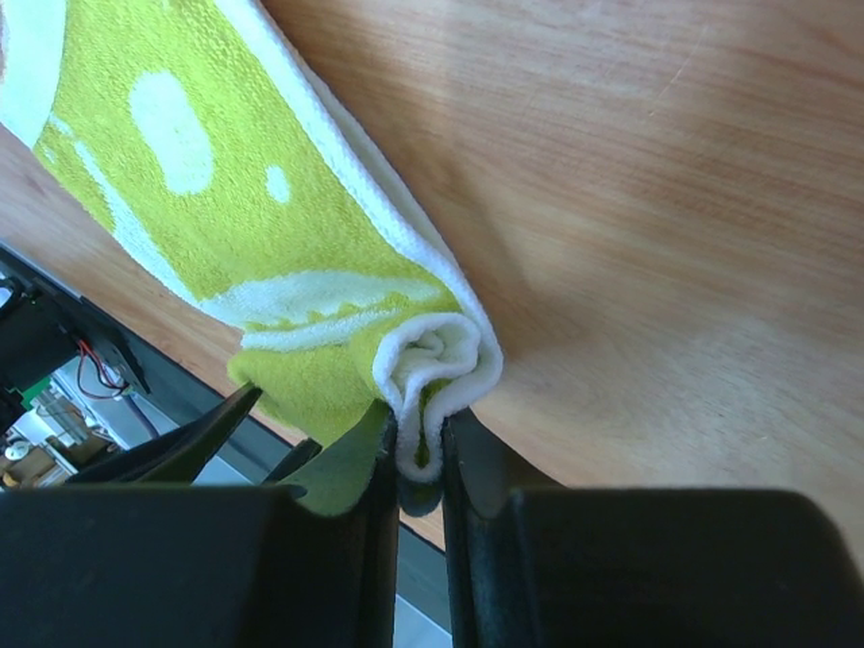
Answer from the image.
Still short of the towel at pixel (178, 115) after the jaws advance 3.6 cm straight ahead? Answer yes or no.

yes

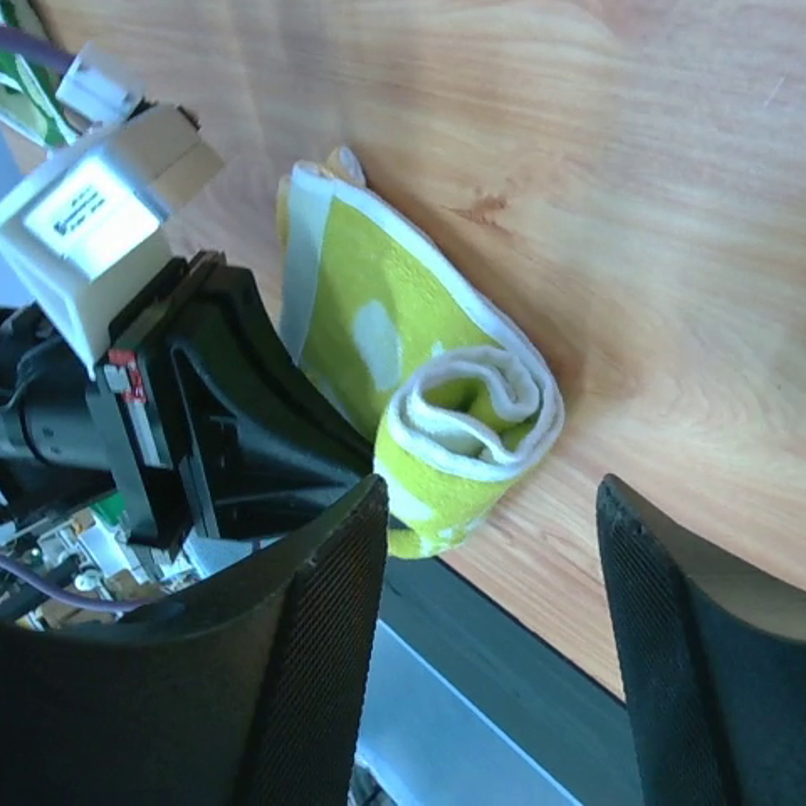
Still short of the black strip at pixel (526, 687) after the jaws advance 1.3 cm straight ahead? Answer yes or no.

yes

